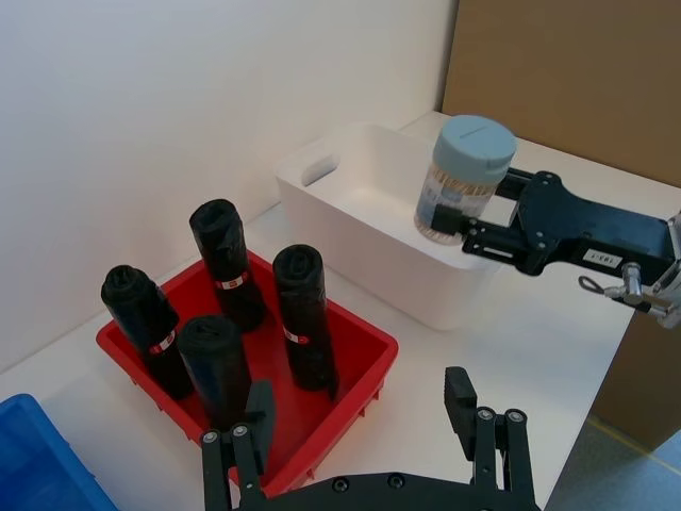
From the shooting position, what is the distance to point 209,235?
369 mm

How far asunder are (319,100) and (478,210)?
41.7 centimetres

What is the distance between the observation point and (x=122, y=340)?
0.404 meters

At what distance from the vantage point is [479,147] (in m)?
0.264

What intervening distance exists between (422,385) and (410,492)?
0.323m

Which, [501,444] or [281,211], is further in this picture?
[281,211]

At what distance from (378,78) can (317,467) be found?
1.979 feet

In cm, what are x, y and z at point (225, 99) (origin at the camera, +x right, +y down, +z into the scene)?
(-14.3, -18.2, 50.6)

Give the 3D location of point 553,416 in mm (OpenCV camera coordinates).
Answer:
(205, 162, 404)

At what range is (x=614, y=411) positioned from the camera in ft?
3.385

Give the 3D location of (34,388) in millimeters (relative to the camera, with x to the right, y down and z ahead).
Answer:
(-320, 143, 431)

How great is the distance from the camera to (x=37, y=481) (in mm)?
364

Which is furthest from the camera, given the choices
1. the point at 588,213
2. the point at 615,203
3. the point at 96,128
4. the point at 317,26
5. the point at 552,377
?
the point at 615,203

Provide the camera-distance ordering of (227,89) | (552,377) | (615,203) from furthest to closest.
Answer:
(615,203) → (227,89) → (552,377)

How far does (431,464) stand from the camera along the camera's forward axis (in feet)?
1.226

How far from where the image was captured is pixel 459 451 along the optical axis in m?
0.382

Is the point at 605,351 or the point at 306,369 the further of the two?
the point at 605,351

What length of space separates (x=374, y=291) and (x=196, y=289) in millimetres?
206

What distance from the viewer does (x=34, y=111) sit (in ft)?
1.184

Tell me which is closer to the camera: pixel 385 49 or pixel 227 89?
pixel 227 89

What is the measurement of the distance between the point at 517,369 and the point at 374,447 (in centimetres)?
17.6

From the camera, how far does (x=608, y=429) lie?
1069 mm

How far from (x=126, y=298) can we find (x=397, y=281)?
0.269 meters
